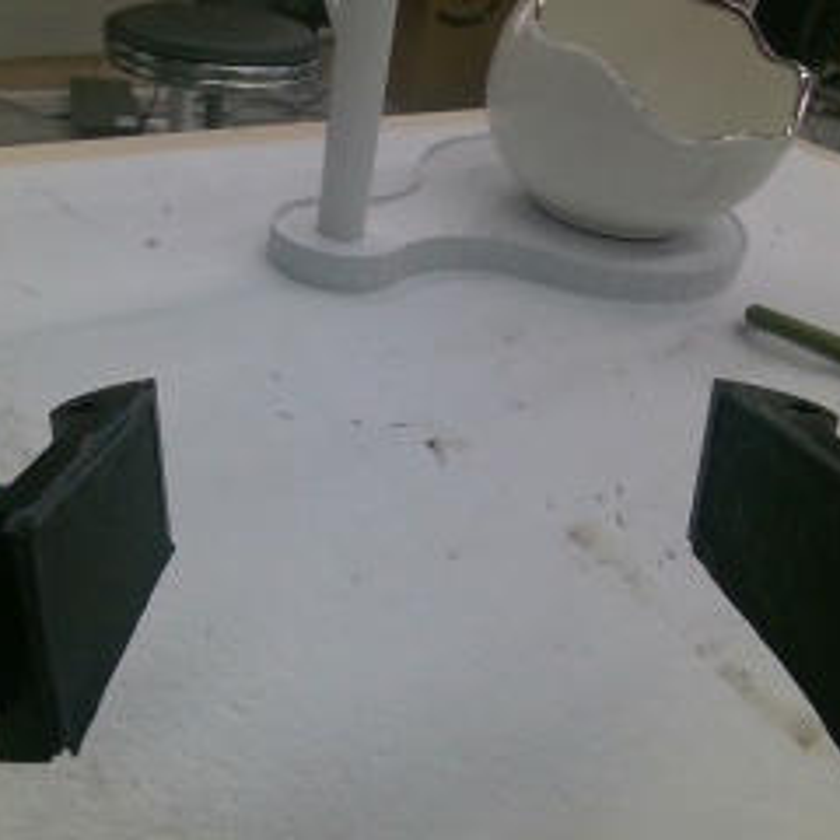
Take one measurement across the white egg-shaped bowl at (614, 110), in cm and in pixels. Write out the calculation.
Real size ≈ 13.1 cm
Edges: (491, 119), (799, 119)
Size in pixels = 799 − 491 = 308 px
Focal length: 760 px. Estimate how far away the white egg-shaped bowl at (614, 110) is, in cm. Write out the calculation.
Distance = focal length × real size ÷ size in pixels = 760 × 13.1 ÷ 308 = 32.3 cm
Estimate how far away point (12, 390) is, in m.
0.231
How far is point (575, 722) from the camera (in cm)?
17.0
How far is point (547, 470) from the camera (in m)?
0.237
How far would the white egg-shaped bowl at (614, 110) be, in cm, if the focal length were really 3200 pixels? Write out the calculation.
Distance = focal length × real size ÷ size in pixels = 3200 × 13.1 ÷ 308 = 136.1 cm
